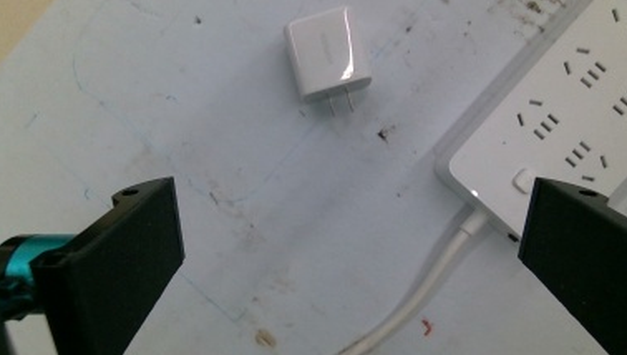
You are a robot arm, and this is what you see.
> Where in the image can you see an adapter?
[327, 55]
